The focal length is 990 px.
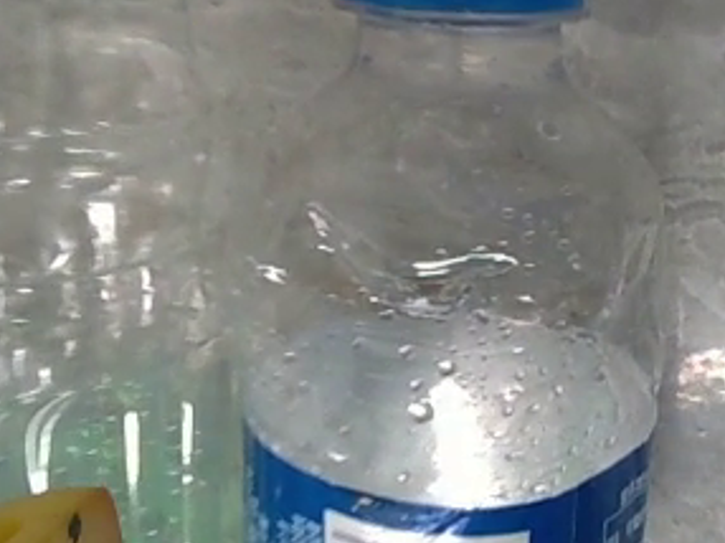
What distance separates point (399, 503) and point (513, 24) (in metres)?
0.058

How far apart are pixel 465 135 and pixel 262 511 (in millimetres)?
54

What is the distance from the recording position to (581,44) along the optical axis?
0.142 m

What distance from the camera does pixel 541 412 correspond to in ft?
0.378

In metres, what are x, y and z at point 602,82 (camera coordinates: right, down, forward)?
(0.036, -0.028, 0.143)

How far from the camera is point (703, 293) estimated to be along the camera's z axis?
150 millimetres

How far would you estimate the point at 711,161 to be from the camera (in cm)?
14.1

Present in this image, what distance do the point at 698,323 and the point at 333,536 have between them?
6.7 centimetres

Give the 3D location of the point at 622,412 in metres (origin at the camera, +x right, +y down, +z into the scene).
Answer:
(0.032, 0.017, 0.121)

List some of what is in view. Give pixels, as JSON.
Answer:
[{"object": "clear blue-capped bottle", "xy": [452, 381]}]

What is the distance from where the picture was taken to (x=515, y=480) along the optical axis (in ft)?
0.377

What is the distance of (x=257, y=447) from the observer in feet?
0.423

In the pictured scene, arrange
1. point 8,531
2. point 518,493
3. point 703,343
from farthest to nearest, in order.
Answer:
point 703,343 > point 518,493 > point 8,531

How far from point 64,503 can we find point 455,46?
68mm

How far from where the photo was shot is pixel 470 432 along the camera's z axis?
0.115 m

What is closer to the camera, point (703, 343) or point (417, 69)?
point (417, 69)

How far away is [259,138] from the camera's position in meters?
0.167

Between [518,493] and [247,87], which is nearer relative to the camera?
[518,493]
